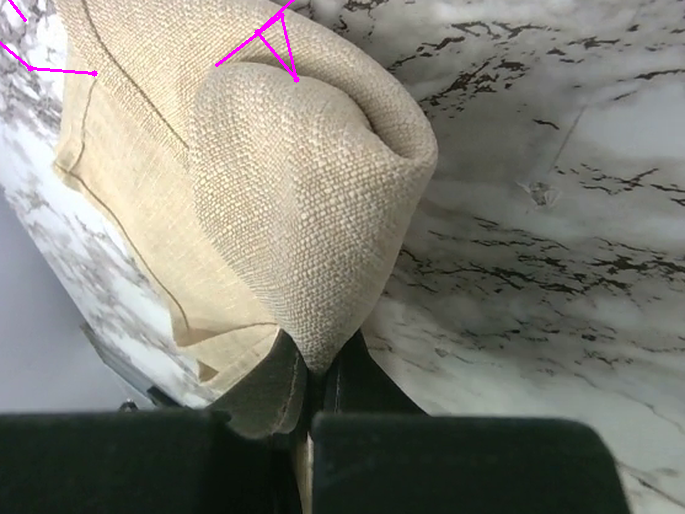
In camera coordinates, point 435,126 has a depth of 11 cm.
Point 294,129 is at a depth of 9 cm.
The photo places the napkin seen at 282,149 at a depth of 9 cm.
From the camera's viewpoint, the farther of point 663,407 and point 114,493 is point 663,407.
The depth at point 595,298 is 11 cm.
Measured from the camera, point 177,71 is 13 cm away.
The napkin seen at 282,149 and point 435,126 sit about 4 cm from each other.
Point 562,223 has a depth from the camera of 10 cm.
